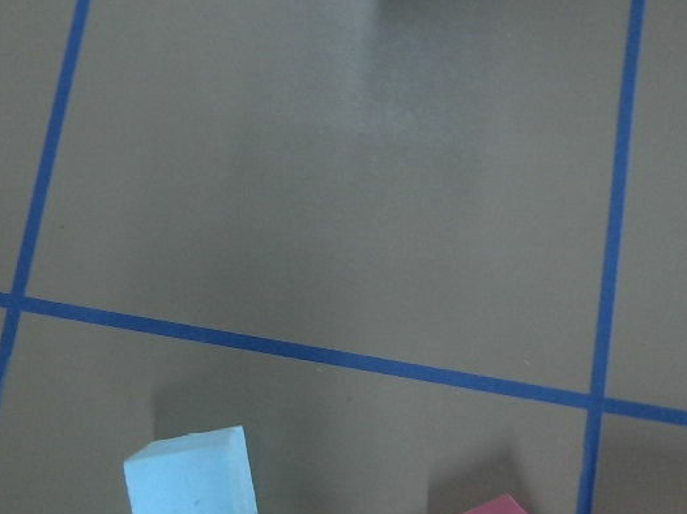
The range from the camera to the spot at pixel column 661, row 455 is 16 inches.
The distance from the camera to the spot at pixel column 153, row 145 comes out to 17 inches.
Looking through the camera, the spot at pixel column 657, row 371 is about 16 inches away.
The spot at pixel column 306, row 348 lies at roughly 16 inches from the camera.
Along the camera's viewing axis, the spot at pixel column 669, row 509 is 16 inches out.
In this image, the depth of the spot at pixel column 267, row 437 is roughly 16 inches.
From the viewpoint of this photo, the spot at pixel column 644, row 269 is 17 inches away.
